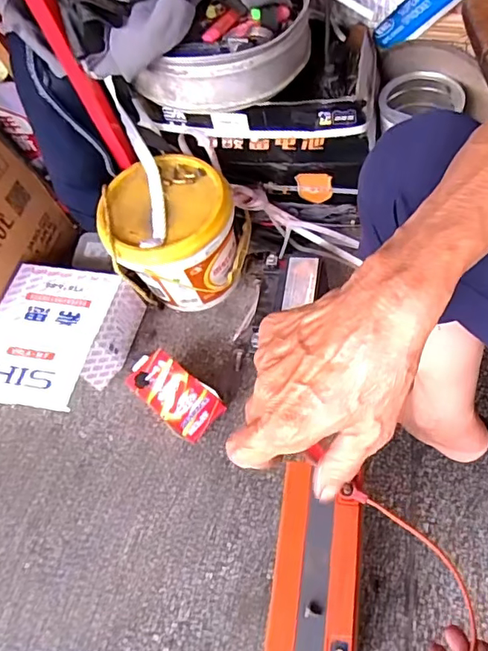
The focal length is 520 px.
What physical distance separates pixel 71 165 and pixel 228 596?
1.884 ft

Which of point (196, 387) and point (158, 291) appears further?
point (158, 291)

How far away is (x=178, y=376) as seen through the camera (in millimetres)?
700

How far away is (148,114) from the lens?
741 millimetres

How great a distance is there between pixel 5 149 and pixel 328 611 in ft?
2.26

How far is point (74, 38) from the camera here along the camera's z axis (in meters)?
0.58

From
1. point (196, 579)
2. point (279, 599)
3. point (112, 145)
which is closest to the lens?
point (279, 599)

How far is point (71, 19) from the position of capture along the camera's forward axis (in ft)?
1.88

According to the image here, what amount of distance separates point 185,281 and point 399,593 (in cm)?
46.8

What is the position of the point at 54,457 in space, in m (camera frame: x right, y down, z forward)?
(-0.238, 0.171, 0.756)

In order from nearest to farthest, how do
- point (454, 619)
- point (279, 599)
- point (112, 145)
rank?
point (279, 599)
point (454, 619)
point (112, 145)

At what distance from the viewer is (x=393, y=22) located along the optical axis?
691 millimetres

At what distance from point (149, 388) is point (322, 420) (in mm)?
472

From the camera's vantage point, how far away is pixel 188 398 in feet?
2.27

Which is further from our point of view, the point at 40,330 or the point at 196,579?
the point at 40,330

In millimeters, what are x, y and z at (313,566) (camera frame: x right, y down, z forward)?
(68, 213, 467)

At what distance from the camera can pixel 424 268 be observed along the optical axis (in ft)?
0.80

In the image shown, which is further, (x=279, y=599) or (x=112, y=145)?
(x=112, y=145)

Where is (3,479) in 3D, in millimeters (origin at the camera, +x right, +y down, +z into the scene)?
(-298, 196, 759)

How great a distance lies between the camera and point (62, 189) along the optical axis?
773mm

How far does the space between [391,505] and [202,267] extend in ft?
1.30

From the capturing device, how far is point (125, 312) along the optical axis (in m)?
0.78

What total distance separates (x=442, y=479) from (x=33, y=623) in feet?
1.65
